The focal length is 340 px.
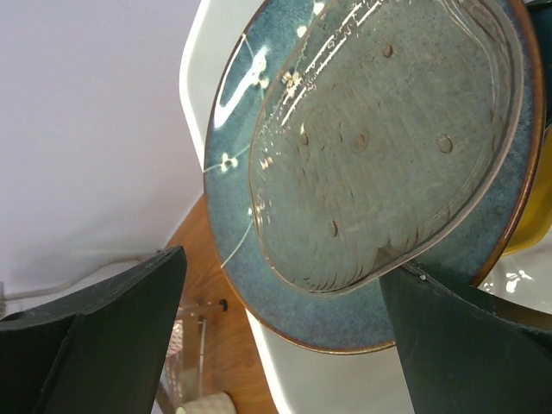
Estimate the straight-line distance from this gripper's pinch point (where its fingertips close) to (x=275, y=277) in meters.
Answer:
0.065

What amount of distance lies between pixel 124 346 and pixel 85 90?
1.327ft

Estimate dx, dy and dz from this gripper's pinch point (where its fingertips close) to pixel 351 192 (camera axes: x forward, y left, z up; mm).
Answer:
(28, -37, 28)

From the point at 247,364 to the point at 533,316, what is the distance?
22.20 inches

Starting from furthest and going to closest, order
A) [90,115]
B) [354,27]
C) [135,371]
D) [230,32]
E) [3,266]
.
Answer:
[3,266] > [90,115] > [230,32] > [354,27] > [135,371]

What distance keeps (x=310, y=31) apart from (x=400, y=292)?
0.531ft

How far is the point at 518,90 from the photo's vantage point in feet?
0.378

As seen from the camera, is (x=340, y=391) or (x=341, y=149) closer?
(x=341, y=149)

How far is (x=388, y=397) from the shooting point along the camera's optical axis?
217 millimetres

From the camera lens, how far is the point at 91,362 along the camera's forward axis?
3.09 inches

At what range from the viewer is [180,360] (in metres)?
0.646

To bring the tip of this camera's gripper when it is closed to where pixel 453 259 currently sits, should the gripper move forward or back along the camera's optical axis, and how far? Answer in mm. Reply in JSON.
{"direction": "back", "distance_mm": 26}

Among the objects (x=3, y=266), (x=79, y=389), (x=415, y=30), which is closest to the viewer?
(x=79, y=389)

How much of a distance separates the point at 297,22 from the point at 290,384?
0.226 m

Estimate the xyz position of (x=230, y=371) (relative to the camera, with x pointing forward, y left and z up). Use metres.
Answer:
(0.623, 0.096, -0.293)

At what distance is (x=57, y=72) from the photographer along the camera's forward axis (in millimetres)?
369

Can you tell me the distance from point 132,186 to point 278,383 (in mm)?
508

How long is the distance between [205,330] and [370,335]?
62.1cm

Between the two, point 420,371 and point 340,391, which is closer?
point 420,371

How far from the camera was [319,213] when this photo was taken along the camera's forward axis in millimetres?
193

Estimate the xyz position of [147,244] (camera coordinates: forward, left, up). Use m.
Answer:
(0.870, 0.347, -0.083)

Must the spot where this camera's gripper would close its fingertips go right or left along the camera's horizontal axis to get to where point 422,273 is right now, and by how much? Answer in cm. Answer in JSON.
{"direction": "right", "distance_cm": 4.6}

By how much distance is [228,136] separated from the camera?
0.811ft

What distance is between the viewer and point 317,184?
197 millimetres

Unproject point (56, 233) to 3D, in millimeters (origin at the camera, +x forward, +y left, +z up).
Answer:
(697, 470, -43)

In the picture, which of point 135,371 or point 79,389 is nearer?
point 79,389

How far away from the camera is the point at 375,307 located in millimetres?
150
